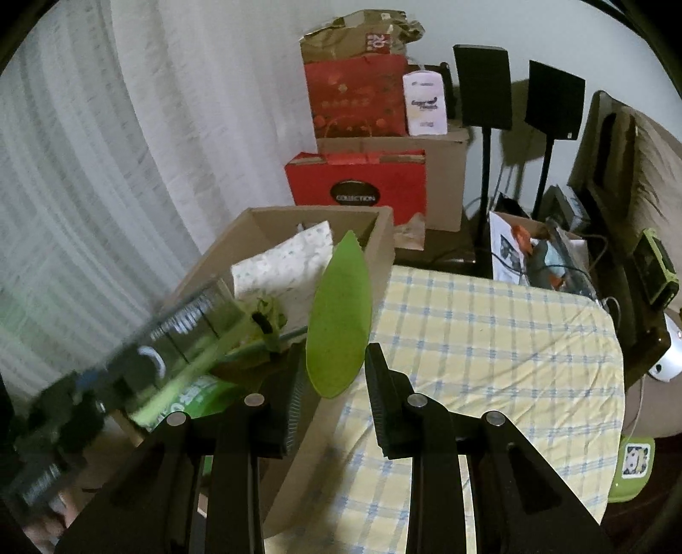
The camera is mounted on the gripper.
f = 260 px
ok so the yellow-and-blue checked cloth located at (490, 341) and pixel (520, 133), which one is further away from the camera in this shot Answer: Pixel (520, 133).
In this picture, how far from the camera is pixel (426, 303)? Answer: 323 millimetres.
Distance of pixel (229, 273) from the lens? Answer: 370 millimetres.
Work out whether pixel (272, 164) or pixel (195, 114) is the more distant one. Answer: Pixel (272, 164).
does pixel (265, 490) sit further than 280 millimetres away from the lens
Write 1 for yes and 0 for no. Answer: 0
